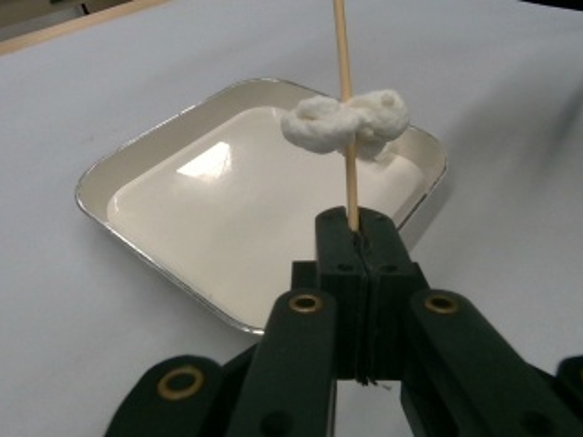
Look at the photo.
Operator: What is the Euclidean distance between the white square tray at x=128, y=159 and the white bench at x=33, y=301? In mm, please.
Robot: 85 millimetres
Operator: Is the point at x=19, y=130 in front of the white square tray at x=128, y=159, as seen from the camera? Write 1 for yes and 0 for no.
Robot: 0
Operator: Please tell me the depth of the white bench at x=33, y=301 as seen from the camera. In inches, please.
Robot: 6.9 inches
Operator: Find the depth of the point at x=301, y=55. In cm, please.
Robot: 33.6 centimetres
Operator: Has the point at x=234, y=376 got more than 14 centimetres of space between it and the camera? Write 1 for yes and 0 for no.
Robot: 0
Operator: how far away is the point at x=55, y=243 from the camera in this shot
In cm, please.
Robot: 19.8 centimetres
